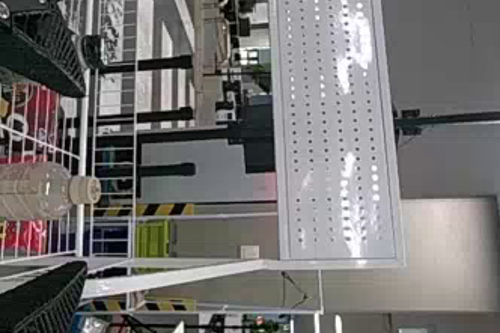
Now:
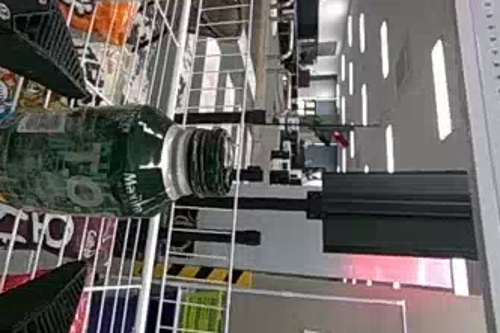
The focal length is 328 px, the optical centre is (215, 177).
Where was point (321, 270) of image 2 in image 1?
[251, 194]
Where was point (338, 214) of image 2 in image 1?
[255, 138]
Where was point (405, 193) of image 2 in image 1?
hidden
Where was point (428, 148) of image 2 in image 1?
hidden
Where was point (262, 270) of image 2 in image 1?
[202, 201]
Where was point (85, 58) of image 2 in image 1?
hidden
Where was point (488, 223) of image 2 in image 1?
[276, 95]
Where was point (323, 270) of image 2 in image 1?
[252, 194]
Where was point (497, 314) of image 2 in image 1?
[276, 141]
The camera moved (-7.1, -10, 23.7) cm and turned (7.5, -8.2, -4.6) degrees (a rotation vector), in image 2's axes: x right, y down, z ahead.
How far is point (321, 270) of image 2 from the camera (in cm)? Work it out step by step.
Same point in image 1: (251, 194)
Lens distortion: small
Without the rotation = (251, 194) rotated by (-7.5, 8.2, 4.6) degrees = (297, 244)
Disparity in y = 244 - 270 = -26 px
Pixels from centre = 244 - 177 = 67 px
Depth = (focal length * move down - pixels from centre * move ahead) / disparity = (328 * (-10) - 67 * 23.7) / (-26) = (-3280 - 1587.9) / (-26) = -4867.9 / (-26) = 187.2 cm
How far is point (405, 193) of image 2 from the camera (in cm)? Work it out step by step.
Same point in image 1: hidden, so can't triangulate
Depth by eye: about 119.8 cm
